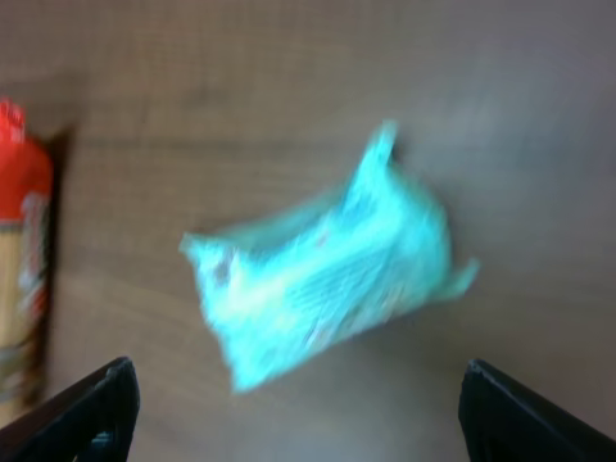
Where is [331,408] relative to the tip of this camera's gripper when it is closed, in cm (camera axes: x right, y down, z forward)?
(1.5, 5.8, 12.1)

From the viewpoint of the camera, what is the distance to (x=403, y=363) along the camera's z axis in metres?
0.204

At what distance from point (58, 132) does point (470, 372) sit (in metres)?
0.272

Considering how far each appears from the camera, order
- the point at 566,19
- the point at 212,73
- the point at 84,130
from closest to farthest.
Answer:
the point at 566,19, the point at 212,73, the point at 84,130

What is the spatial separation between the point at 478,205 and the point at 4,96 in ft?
0.986

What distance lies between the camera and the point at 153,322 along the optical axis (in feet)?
0.800

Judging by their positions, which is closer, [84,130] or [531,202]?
[531,202]

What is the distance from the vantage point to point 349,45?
20.4cm

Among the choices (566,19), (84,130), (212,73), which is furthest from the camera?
(84,130)

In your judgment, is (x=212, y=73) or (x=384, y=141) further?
(x=212, y=73)

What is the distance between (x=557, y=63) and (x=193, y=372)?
239 millimetres

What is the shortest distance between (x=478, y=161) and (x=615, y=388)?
113 millimetres

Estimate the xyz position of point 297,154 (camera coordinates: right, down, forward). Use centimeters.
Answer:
(-0.6, -3.9, 21.5)

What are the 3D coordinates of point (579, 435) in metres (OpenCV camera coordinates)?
(0.040, 0.030, 0.061)

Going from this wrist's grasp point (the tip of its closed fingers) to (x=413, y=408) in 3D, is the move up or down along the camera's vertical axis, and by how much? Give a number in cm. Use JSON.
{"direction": "down", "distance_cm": 5.2}

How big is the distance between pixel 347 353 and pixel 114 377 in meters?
0.145

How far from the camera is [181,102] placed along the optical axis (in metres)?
0.232

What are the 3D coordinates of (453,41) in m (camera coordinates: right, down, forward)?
(0.067, -0.087, 0.191)

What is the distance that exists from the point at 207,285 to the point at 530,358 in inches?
6.31

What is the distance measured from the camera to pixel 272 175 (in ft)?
0.718

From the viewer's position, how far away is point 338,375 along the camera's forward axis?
214 mm

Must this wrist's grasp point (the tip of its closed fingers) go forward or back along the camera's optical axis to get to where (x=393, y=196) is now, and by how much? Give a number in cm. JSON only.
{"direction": "forward", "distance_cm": 8.7}

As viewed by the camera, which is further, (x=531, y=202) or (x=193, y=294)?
(x=193, y=294)

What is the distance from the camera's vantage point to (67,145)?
25.6 centimetres

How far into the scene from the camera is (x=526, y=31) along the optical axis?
183 millimetres

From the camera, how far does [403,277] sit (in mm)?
187

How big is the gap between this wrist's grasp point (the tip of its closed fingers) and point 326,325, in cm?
10.3
